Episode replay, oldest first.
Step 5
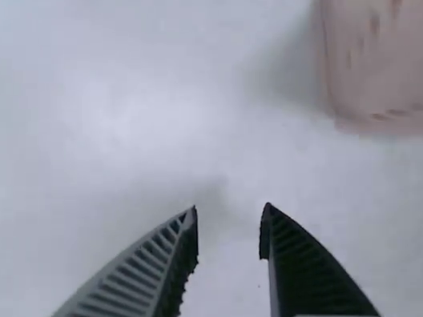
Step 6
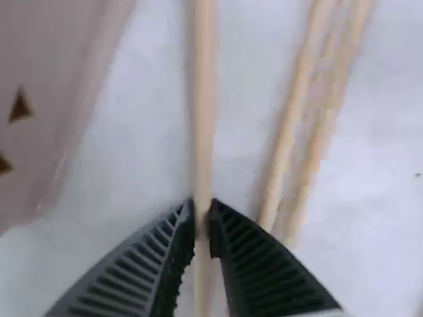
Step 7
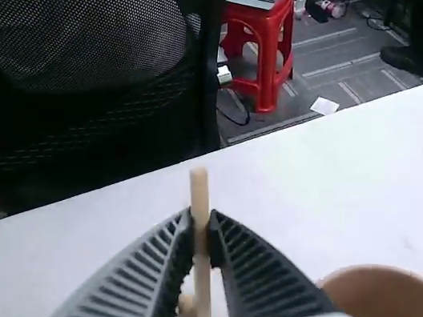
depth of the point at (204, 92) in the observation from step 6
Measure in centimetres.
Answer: Approximately 11.7 centimetres.
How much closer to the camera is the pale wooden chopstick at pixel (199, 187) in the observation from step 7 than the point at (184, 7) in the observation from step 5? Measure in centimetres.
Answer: 3.6 centimetres.
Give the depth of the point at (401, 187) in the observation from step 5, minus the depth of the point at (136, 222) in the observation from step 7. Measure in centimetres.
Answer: -24.1 centimetres.
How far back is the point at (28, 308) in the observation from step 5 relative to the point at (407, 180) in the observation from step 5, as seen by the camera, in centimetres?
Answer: Approximately 2.2 centimetres.
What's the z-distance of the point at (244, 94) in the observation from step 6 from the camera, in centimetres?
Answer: Approximately 11.5 centimetres.
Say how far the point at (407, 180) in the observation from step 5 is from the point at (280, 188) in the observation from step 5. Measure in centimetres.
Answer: Approximately 5.1 centimetres.
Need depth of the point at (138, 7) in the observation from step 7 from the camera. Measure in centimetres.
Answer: Approximately 50.5 centimetres.
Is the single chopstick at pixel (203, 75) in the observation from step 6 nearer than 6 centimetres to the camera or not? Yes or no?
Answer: No.
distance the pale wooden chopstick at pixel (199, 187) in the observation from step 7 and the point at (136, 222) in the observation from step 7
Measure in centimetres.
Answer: Approximately 28.2 centimetres.
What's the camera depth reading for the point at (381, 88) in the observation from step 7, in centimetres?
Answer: Approximately 158.0 centimetres.
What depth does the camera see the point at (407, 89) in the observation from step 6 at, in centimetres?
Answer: Approximately 11.0 centimetres.
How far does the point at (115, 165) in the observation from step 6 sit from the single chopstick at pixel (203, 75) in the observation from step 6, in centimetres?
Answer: Approximately 4.5 centimetres.
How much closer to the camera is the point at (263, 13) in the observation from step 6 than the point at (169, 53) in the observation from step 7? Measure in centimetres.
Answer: 48.8 centimetres.
